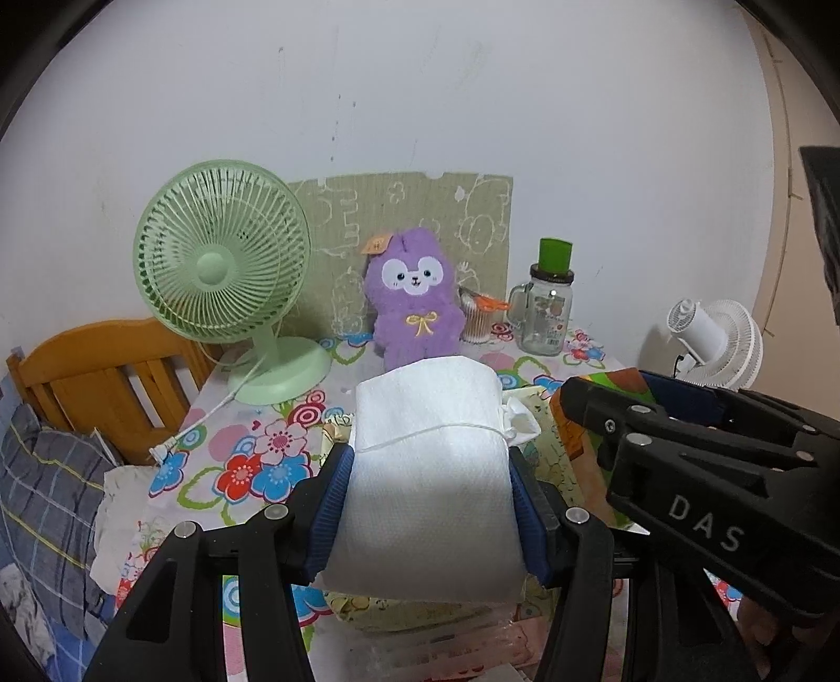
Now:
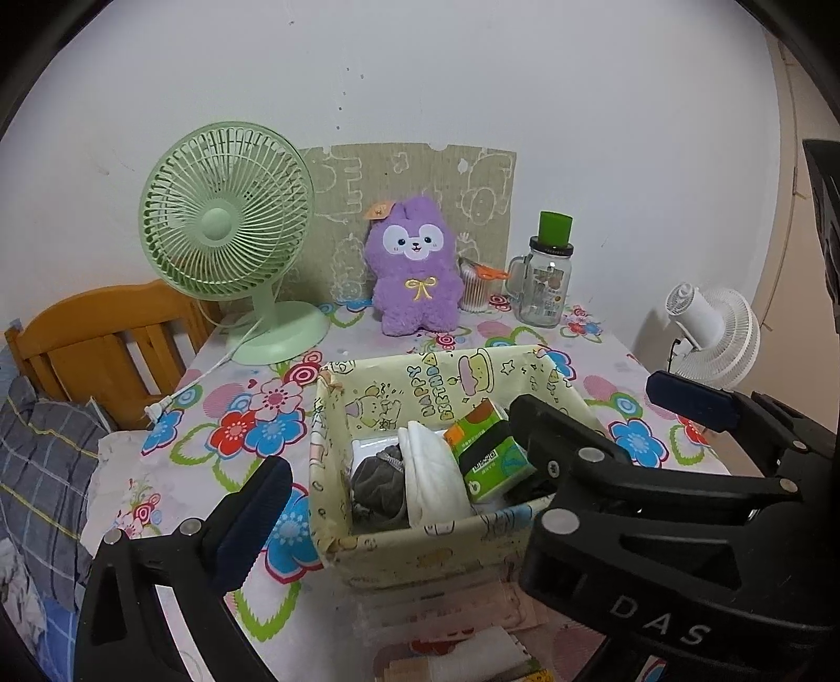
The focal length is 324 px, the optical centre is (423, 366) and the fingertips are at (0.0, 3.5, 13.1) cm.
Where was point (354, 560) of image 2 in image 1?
[366, 616]
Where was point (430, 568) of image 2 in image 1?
[440, 617]
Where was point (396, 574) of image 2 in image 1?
[407, 625]
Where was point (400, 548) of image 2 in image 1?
[410, 606]
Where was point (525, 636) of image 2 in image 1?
[533, 670]
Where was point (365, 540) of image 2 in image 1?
[376, 601]
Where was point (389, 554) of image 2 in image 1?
[400, 611]
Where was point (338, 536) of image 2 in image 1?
[350, 596]
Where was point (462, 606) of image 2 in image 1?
[472, 647]
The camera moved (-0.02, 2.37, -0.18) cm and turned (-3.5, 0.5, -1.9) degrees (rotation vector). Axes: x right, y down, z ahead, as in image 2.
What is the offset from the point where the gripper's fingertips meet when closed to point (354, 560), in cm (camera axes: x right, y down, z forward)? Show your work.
In image 1: (366, 616)
Lens distortion: too large to triangulate
Depth ≈ 13.4 cm
Right of the camera ≈ -3.4 cm
Down from the camera ≈ 9.4 cm
Offset = (right, down, depth) − fingertips = (-3.4, 9.4, 13.4) − (0.0, 3.5, 13.1) = (-3.4, 5.9, 0.3) cm
Between the fingers? no
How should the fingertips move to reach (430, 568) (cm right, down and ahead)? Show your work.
In image 1: (440, 617)
Lens distortion: too large to triangulate
Depth ≈ 16.2 cm
Right of the camera ≈ 0.4 cm
Down from the camera ≈ 11.8 cm
Offset = (right, down, depth) − fingertips = (0.4, 11.8, 16.2) − (0.0, 3.5, 13.1) = (0.4, 8.3, 3.1) cm
Between the fingers? no
